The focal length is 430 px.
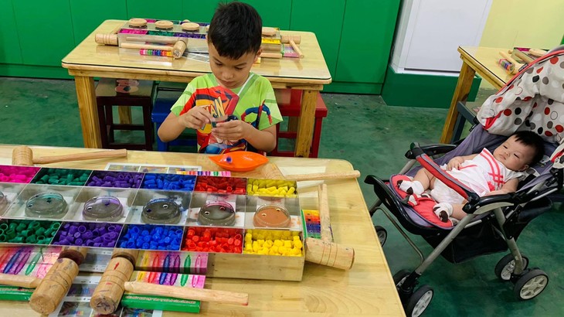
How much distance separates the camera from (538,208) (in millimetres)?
1880

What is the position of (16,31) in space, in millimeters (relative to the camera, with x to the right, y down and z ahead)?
(-2314, -1108, 3791)

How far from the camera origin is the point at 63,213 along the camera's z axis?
1.09 meters

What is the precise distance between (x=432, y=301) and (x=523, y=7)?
3.46m

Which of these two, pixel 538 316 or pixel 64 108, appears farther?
pixel 64 108

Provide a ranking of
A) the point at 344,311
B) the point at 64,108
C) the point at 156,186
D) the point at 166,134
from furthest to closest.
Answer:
1. the point at 64,108
2. the point at 166,134
3. the point at 156,186
4. the point at 344,311

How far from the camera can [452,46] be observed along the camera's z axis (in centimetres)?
392

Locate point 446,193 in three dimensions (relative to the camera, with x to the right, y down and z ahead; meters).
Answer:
(0.75, 0.16, 1.97)

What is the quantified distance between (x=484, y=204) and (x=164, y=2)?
315cm

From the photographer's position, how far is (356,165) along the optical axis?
3.10 metres

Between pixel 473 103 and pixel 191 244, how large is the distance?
8.60ft

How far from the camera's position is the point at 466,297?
2.13 metres

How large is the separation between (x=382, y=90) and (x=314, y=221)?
10.9 feet

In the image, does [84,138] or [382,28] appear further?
[382,28]

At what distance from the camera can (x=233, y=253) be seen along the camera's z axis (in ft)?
3.28

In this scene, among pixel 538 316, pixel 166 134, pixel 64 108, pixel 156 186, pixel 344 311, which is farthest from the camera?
pixel 64 108

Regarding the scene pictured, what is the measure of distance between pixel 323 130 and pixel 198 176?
236cm

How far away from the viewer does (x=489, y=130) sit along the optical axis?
7.14ft

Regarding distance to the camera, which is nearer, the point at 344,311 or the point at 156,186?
the point at 344,311

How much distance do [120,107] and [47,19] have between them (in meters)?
1.37

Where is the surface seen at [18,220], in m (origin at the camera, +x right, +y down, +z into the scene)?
(-0.63, 0.15, 1.04)

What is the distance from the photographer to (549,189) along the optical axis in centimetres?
179

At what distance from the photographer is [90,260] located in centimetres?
102
